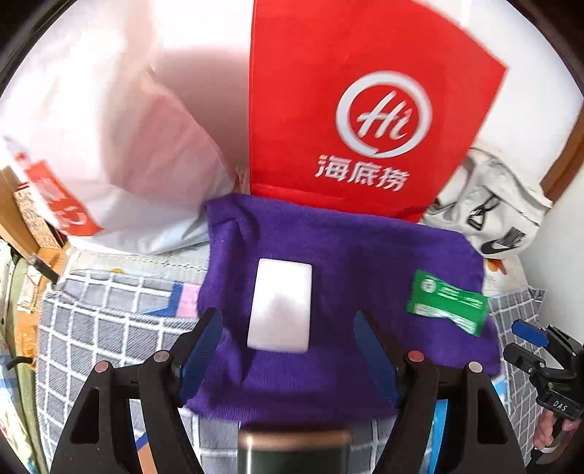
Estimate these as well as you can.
Judging by depth from the camera, is the pink-white plastic bag at (127,146) farther or closer than the white block at (280,310)?

closer

Which way does the purple fleece cloth at (346,262) need to move relative to the camera to reach the pink-white plastic bag at (127,146), farther or closer?

closer

Is the 30 mm opening of the gripper wide enough for the white block at (280,310)?

nope

For the red paper bag at (365,91) to end up at the pink-white plastic bag at (127,146), does it shift right or left?

left

Which horizontal direction does the pink-white plastic bag at (127,146) take toward the green packet in this image, right or left?

right

